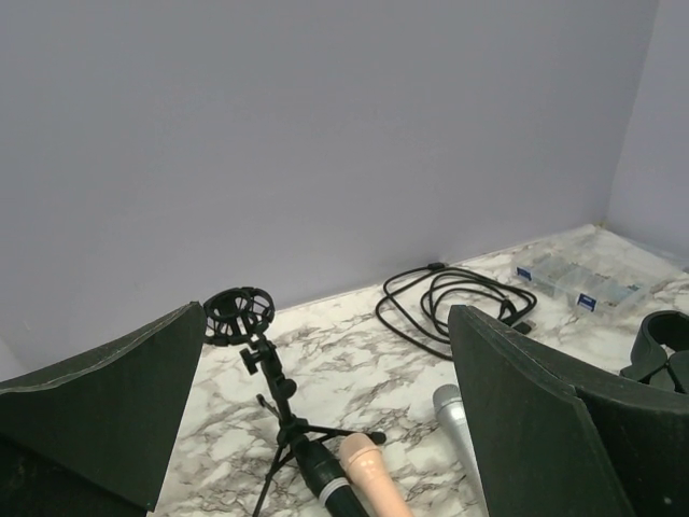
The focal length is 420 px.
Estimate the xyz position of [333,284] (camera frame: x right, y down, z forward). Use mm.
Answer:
(-27, 41, 813)

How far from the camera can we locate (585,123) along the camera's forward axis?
0.808 m

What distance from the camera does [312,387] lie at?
24.92 inches

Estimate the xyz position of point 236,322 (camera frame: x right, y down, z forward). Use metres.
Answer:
(-0.129, 0.068, 0.488)

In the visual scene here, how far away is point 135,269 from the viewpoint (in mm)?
679

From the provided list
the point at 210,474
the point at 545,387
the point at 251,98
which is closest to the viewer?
the point at 545,387

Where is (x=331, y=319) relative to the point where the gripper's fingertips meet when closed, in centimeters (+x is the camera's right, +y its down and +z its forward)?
(-2.3, 8.1, 61.1)

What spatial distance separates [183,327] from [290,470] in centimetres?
46.1

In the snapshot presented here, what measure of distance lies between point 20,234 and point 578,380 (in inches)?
28.97

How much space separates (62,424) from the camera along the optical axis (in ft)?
0.244

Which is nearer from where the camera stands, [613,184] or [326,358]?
[326,358]

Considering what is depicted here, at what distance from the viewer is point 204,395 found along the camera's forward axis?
0.641 m

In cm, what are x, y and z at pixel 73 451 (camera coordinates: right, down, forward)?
(-5.1, 3.5, 7.7)

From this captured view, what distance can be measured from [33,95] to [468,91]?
63.1 cm

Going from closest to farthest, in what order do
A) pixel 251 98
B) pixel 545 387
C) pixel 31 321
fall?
pixel 545 387 < pixel 251 98 < pixel 31 321

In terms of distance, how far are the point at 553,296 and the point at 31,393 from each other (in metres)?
0.797

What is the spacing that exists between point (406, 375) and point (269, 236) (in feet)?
1.054

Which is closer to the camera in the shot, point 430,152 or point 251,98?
point 251,98

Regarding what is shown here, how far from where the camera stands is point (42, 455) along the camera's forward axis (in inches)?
2.74

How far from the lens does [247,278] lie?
2.460 ft

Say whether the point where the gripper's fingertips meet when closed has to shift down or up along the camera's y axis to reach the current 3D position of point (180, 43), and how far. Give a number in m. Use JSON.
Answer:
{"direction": "up", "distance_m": 0.308}

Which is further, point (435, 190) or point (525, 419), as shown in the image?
point (435, 190)

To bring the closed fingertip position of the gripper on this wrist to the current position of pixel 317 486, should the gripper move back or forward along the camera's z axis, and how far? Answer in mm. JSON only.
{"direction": "forward", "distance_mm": 318}

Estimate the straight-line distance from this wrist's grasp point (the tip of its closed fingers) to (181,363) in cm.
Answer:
5.0

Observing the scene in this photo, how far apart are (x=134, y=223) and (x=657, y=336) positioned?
668 millimetres

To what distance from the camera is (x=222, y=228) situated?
0.691 meters

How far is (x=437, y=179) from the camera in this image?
769 millimetres
